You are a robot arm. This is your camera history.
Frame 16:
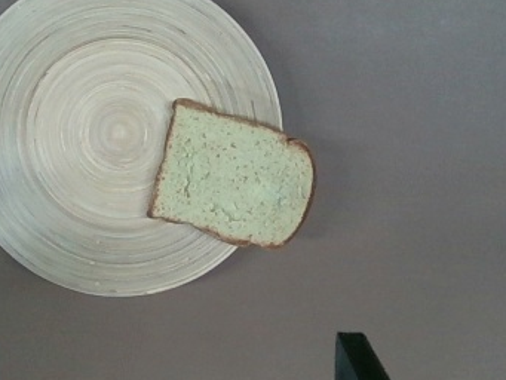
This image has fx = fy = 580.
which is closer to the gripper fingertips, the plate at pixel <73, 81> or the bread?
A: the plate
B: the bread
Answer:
B
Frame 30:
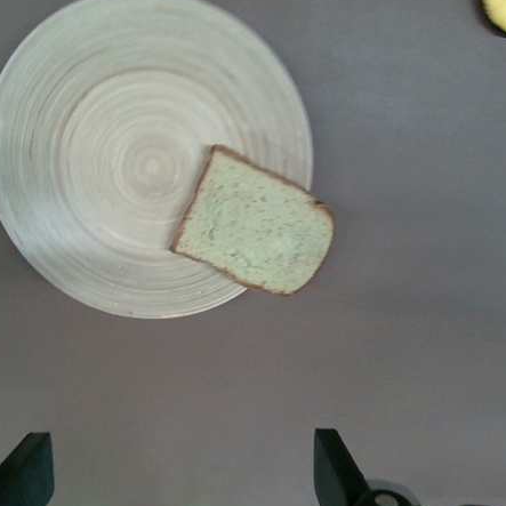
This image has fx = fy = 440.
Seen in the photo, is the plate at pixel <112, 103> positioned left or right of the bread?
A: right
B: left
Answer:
B
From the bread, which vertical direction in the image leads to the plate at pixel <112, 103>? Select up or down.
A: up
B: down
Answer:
A
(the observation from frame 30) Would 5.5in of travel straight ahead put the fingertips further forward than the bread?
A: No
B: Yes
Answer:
A
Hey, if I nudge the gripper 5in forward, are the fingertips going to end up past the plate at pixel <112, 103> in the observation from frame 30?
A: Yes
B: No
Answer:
B
